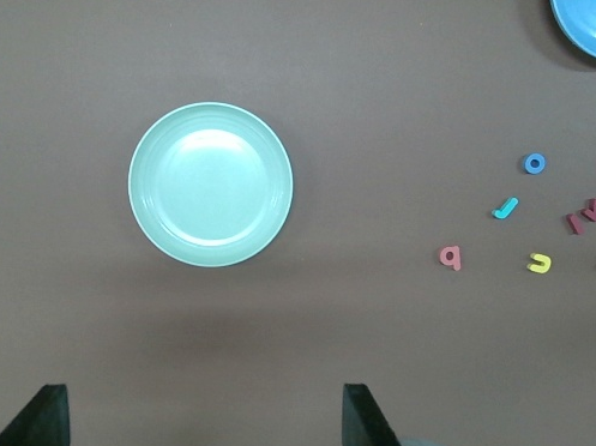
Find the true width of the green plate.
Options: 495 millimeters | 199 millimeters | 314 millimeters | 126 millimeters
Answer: 199 millimeters
